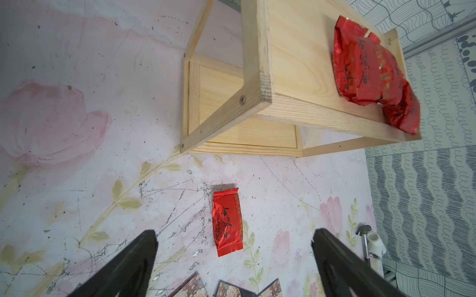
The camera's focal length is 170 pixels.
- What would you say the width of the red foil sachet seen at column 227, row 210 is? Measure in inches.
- That'd be about 2.1 inches.
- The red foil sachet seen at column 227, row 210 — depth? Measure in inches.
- The red foil sachet seen at column 227, row 210 sits about 11.9 inches away.
